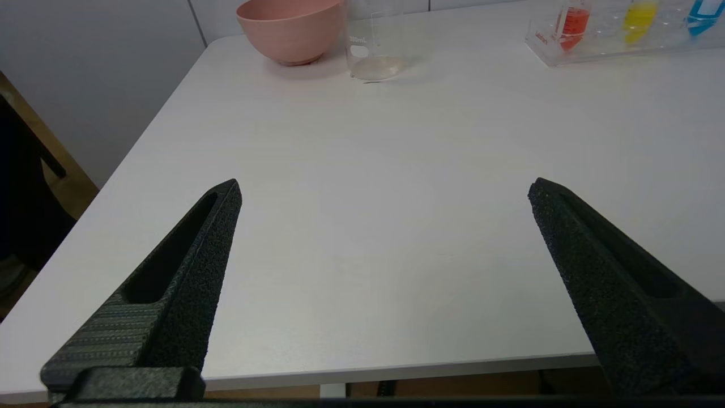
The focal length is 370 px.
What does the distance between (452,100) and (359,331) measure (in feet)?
0.91

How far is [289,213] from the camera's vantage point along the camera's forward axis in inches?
12.10

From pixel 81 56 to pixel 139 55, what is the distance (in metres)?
0.11

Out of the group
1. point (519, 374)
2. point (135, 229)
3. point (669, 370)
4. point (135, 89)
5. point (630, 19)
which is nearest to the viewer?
point (669, 370)

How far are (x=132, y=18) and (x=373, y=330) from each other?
2.278 ft

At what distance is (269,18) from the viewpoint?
53.9 centimetres

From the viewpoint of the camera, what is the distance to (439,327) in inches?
8.82

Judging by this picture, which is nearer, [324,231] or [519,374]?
[519,374]

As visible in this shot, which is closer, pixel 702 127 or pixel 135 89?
pixel 702 127

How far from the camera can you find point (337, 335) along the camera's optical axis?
22.8 cm

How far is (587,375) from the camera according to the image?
0.21 meters

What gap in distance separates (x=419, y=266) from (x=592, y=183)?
0.525 ft

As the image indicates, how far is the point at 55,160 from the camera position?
180.8cm

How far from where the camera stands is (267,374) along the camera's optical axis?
0.710ft

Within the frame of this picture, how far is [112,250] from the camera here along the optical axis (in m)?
0.30

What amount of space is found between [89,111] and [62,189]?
1.29m

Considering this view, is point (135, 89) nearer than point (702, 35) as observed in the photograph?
No

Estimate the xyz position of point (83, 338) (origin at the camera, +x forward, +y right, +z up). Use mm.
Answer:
(64, -49, -24)

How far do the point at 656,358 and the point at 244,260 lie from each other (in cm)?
25.6

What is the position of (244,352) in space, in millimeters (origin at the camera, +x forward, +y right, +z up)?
(227, -72, -95)

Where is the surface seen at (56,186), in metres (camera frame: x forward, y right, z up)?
(1.753, -1.467, 0.070)

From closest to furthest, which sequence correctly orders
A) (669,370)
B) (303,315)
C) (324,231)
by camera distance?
1. (669,370)
2. (303,315)
3. (324,231)

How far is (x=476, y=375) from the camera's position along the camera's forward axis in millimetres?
215
